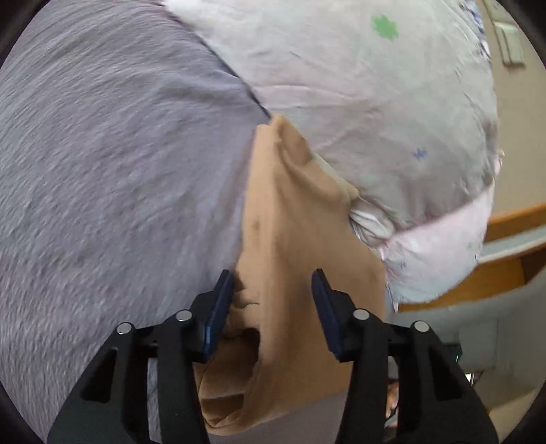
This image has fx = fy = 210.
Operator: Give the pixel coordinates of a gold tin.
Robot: Can't see any gold tin.
Operator: Tell me the distance from the camera to the spot at pixel [154, 220]. (in millimetres)
Robot: Around 95 mm.
Operator: depth of the spot at pixel [174, 272]
(in millimetres)
Robot: Around 96 mm.
